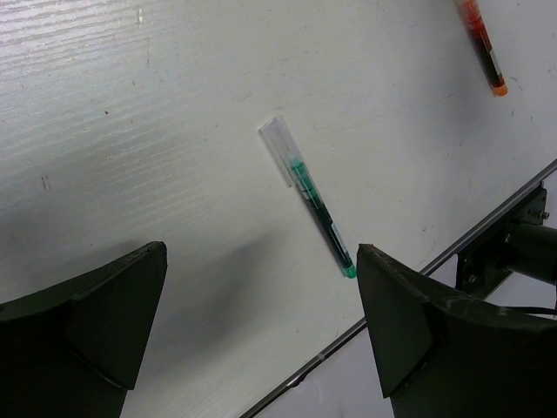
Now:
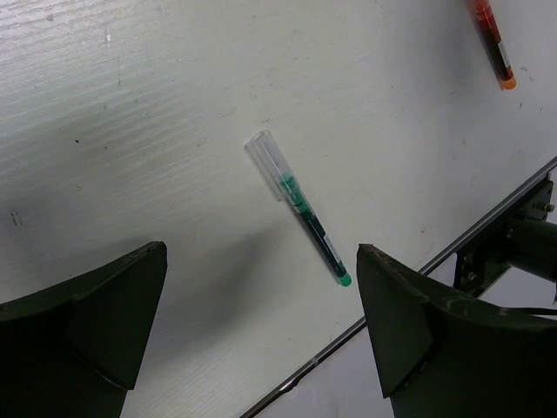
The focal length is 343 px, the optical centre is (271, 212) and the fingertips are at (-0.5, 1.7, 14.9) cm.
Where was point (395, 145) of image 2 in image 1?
[397, 142]
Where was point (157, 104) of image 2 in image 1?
[180, 84]
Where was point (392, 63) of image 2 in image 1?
[393, 62]
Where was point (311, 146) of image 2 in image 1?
[319, 135]
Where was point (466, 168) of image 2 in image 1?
[464, 170]
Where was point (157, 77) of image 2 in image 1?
[182, 59]
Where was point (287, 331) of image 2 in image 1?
[295, 321]
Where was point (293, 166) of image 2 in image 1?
[303, 153]
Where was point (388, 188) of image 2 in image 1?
[391, 183]
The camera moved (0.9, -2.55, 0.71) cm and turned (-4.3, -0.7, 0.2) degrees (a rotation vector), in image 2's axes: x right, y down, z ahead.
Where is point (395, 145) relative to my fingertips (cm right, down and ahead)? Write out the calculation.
Match in image 1: (397, 142)
Lens distortion: small
Corrected for the turn = (397, 142) rotated by (4.3, 0.7, -0.2) degrees = (404, 114)
Shift in y = 114 - 145 = -31 px
Pixels from centre = 114 - 212 = -98 px
Depth = (focal length · move down - pixels from centre · move ahead) / shift = (343 · (-2.55) - (-98) · 0.71) / (-31) = (-874.65 - (-69.58)) / (-31) = -805.07 / (-31) = 26.0 cm
Right of the camera = (x - centre x) · depth / focal length = (395 - 271) · 26.0 / 343 = 9.4 cm
Down from the camera = (y - centre y) · depth / focal length = (145 - 212) · 26.0 / 343 = -5.1 cm
From the fingertips = (right, down, depth) - fingertips = (9.4, -5.1, 26.0) - (-0.5, 1.7, 14.9) = (9.9, -6.8, 11.1) cm
Between the fingers? no
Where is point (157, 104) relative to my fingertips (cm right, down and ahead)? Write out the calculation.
Match in image 1: (180, 84)
Lens distortion: small
Corrected for the turn = (180, 84) rotated by (4.3, 0.7, -0.2) degrees = (181, 55)
Shift in y = 55 - 104 = -49 px
Pixels from centre = 55 - 212 = -157 px
Depth = (focal length · move down - pixels from centre · move ahead) / shift = (343 · (-2.55) - (-157) · 0.71) / (-49) = (-874.65 - (-111.47)) / (-49) = -763.18 / (-49) = 15.6 cm
Right of the camera = (x - centre x) · depth / focal length = (157 - 271) · 15.6 / 343 = -5.2 cm
Down from the camera = (y - centre y) · depth / focal length = (104 - 212) · 15.6 / 343 = -4.9 cm
From the fingertips = (right, down, depth) - fingertips = (-5.2, -4.9, 15.6) - (-0.5, 1.7, 14.9) = (-4.7, -6.6, 0.7) cm
Between the fingers? no
